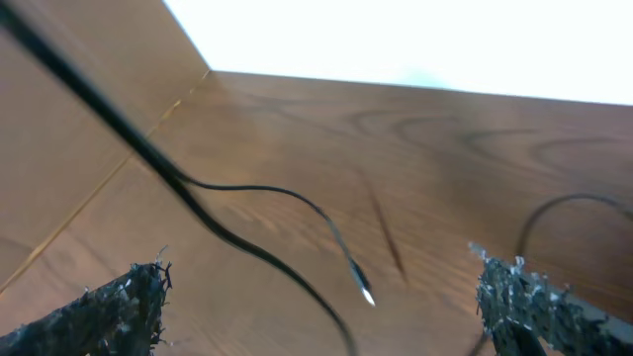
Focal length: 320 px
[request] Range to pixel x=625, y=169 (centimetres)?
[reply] Approx. 38.5cm
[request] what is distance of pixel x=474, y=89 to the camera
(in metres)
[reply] Approx. 0.535m
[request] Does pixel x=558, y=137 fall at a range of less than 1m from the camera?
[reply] Yes
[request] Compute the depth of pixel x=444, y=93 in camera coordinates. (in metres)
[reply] Approx. 0.559m
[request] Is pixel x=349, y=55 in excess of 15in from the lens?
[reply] Yes
